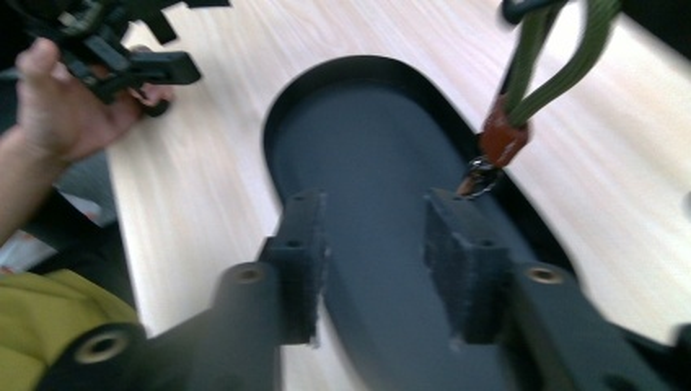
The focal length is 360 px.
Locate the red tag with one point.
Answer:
(504, 139)

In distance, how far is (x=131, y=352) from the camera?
0.184 ft

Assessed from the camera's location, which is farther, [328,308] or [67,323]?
[67,323]

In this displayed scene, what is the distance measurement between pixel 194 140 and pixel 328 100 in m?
0.129

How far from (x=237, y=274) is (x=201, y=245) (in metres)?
0.230

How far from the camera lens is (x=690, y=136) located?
0.280m

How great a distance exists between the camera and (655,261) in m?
0.243

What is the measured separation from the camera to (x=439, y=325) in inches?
9.28

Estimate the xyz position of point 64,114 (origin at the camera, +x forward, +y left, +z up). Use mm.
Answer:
(289, 231, 66)

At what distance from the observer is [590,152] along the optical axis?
0.284m

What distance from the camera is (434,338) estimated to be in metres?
0.233

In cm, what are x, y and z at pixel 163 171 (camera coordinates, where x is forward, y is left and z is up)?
(31.4, 16.1, 2.1)

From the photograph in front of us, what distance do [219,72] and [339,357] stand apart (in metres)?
0.295

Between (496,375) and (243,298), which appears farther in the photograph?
(496,375)

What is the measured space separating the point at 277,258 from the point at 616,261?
0.268 meters

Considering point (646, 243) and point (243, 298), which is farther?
point (646, 243)

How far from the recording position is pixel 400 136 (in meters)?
0.304

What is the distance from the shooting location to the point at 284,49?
36.7 cm
